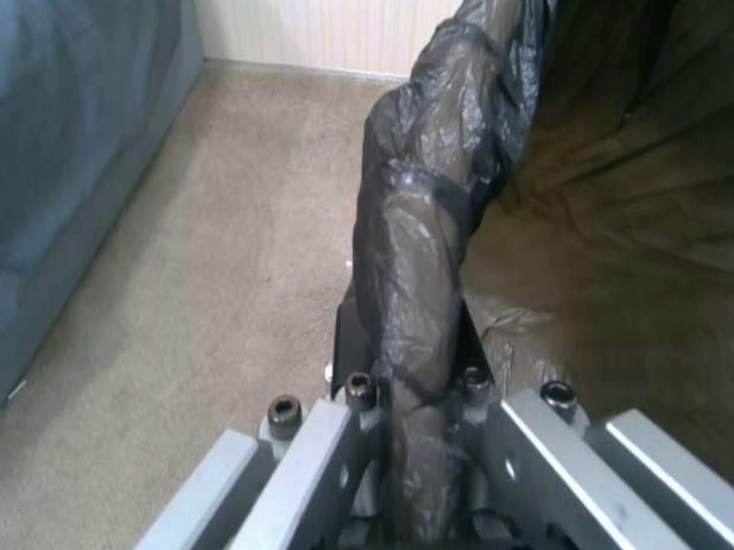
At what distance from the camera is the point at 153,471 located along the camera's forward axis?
461 mm

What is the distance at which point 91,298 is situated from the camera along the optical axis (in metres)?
0.56

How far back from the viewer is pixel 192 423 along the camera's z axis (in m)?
0.49

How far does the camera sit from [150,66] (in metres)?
0.59

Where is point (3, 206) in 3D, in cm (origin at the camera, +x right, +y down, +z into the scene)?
(-34.7, -4.9, 36.7)

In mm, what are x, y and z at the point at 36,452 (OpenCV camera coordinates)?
(-395, 160, 459)

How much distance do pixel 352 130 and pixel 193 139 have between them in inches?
12.11

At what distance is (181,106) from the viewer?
78.7cm

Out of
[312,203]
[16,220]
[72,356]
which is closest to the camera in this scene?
[16,220]

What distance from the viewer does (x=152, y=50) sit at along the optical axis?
58.9 centimetres

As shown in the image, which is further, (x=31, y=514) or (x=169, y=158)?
(x=169, y=158)

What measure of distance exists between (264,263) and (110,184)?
9.97 inches

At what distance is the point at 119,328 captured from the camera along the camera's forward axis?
0.54 m

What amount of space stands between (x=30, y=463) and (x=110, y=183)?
0.31 meters

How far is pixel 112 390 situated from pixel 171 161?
1.122 feet

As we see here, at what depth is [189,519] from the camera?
71mm

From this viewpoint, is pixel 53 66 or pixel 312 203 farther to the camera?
pixel 312 203

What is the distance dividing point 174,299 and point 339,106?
0.44 meters

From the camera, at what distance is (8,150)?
0.37 metres

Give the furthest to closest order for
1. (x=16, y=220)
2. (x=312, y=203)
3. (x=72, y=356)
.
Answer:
(x=312, y=203), (x=72, y=356), (x=16, y=220)

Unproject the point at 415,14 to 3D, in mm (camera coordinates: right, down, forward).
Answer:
(93, -373, 753)

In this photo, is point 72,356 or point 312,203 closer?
point 72,356

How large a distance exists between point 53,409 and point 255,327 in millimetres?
258
